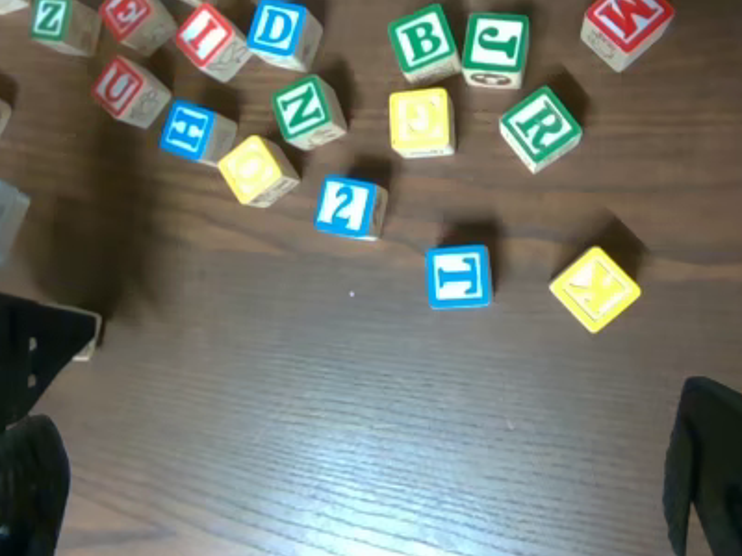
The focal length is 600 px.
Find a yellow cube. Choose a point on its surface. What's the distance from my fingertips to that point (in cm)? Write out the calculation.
Where the fingertips would meet: pixel (347, 447), depth ≈ 9.5 cm
Yellow cube: pixel (596, 288), depth ≈ 28.3 cm
Ahead = object depth - fingertip depth = 28.3 - 9.5 = 18.8 cm
Right of the fingertips ≈ 11.7 cm
Down from the fingertips ≈ -0.6 cm
Total distance = √(ahead² + right² + down²) = √(18.8² + 11.7² + (-0.6)²) = 22.2 cm
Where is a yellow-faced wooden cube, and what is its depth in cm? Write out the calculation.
Position in the image: (422, 108)
Edges: (418, 91), (425, 156)
Span in the image = √((425 - 418)² + (156 - 91)²) = 65 px
True span ≈ 3.4 cm
Distance = focal length × true span / span in the image = 600 × 3.4 / 65 = 31.4 cm
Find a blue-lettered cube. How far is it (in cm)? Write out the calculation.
Position in the image: (351, 202)
Edges: (320, 202), (383, 215)
Span in the image = √((383 - 320)² + (215 - 202)²) = 64 px
True span ≈ 3.5 cm
Distance = focal length × true span / span in the image = 600 × 3.5 / 64 = 32.8 cm
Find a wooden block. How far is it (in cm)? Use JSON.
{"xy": [627, 17], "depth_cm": 28.7}
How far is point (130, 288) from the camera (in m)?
0.392
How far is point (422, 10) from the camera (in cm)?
31.6
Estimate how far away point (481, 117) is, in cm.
33.4
